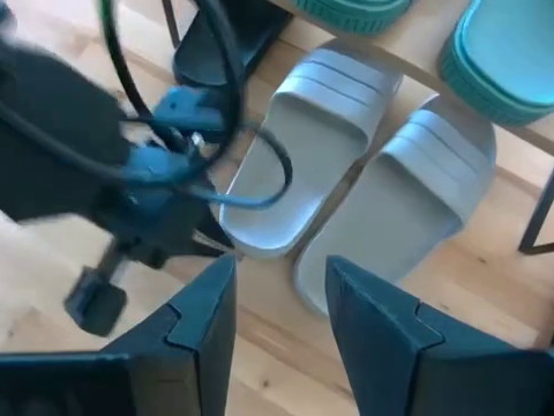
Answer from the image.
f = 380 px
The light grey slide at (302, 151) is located 25.7 cm from the end effector's fingertips.
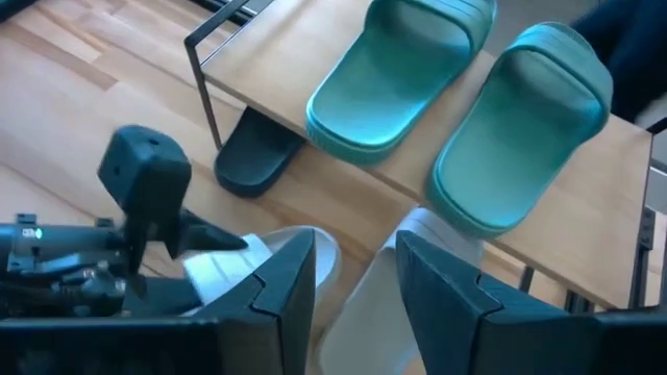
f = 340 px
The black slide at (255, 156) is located 32.6 cm from the end effector's fingertips.
